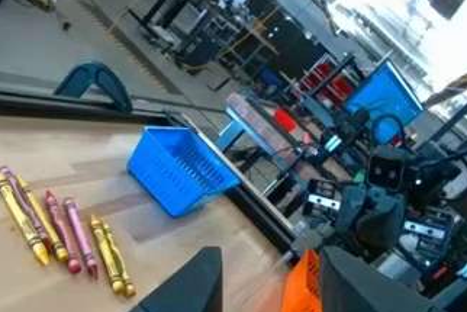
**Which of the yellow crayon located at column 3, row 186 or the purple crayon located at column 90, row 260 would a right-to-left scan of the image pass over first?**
The purple crayon.

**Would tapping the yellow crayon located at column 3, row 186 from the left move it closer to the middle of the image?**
Yes.

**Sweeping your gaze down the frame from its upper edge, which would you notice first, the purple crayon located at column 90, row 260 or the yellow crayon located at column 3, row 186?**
The yellow crayon.

